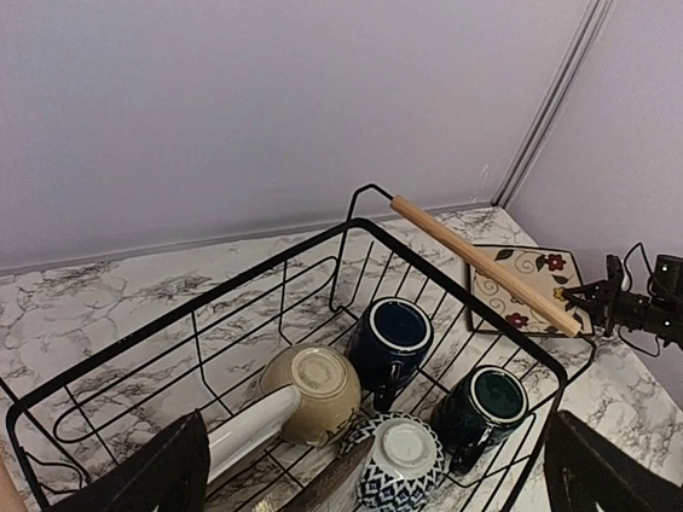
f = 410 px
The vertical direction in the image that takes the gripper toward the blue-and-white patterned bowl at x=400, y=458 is down.
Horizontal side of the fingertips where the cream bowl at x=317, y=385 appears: left
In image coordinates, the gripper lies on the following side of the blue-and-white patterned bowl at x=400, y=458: left.
